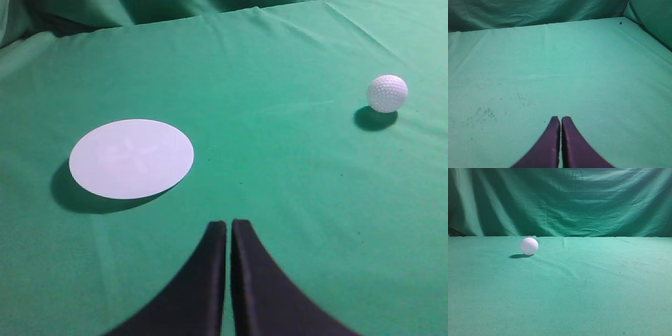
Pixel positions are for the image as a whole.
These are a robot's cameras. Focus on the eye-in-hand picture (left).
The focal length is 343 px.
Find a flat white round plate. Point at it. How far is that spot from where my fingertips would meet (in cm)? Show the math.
Where the fingertips would meet: pixel (230, 247), depth ≈ 12.0 cm
Flat white round plate: pixel (131, 158), depth ≈ 33.9 cm
Ahead = object depth - fingertip depth = 33.9 - 12.0 = 21.9 cm
Right of the fingertips ≈ -9.2 cm
Down from the fingertips ≈ -3.0 cm
Total distance = sqrt(ahead^2 + right^2 + down^2) = sqrt(21.9^2 + (-9.2)^2 + (-3.0)^2) = 23.9 cm
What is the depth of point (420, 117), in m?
0.37
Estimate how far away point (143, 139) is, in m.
0.36
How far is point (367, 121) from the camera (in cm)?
37.0
